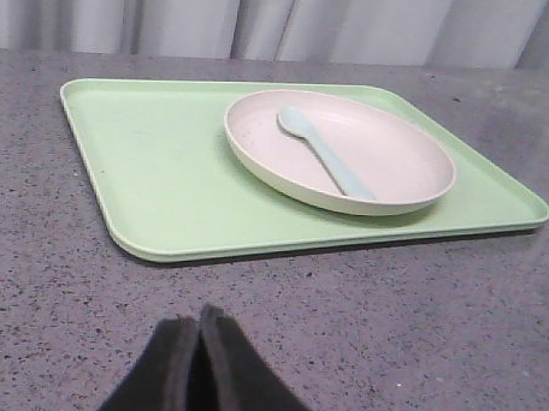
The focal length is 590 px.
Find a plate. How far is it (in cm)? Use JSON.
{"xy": [396, 159], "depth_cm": 53.9}
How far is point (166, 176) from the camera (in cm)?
46.4
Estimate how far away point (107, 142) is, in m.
0.492
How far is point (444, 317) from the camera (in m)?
0.378
